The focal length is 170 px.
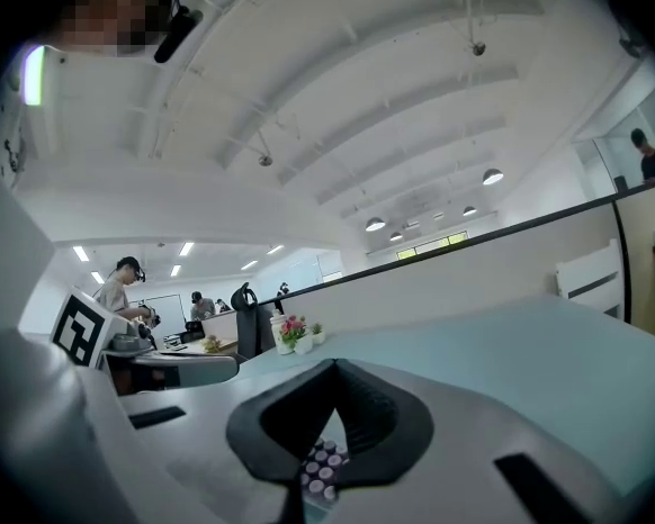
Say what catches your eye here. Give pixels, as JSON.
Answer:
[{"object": "keys", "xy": [319, 469]}]

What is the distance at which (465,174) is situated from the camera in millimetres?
4167

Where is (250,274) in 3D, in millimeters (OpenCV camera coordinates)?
(-2832, 451, 5973)

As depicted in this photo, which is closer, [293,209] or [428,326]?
[428,326]

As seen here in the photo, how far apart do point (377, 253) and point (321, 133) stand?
4.306 meters

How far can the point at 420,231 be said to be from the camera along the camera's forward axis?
17.647ft

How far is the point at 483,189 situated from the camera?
13.345 feet

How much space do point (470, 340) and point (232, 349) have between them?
1480 mm

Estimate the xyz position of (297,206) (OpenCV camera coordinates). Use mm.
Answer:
(-738, -1372, 4089)

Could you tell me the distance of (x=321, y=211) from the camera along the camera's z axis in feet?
15.813

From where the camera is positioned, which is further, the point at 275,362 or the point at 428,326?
the point at 275,362

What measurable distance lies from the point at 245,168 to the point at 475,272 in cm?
370.1

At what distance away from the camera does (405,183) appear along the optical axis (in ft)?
15.398

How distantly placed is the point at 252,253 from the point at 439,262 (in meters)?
6.318

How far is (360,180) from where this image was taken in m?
4.214

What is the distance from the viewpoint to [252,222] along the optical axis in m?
3.030

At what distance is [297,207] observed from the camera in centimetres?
407.8

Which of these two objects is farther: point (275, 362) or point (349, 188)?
point (349, 188)
